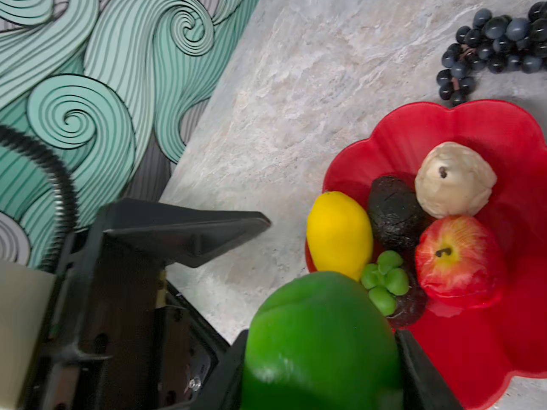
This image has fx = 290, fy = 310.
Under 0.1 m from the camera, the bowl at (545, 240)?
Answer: no
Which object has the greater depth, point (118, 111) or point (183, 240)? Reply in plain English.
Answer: Comparing point (118, 111) with point (183, 240), the object at greater depth is point (118, 111).
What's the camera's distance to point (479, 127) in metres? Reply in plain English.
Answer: Point (479, 127) has a depth from the camera of 0.246 m.
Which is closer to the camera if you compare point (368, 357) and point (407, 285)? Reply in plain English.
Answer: Comparing point (368, 357) with point (407, 285), the nearer to the camera is point (368, 357).
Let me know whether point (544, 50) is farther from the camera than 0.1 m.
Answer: yes
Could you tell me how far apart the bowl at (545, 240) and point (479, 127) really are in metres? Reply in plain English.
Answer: The real-world distance between the bowl at (545, 240) and point (479, 127) is approximately 0.109 m.
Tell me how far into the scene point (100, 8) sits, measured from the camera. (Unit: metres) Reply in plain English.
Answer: The distance from the camera to point (100, 8) is 0.572 m.
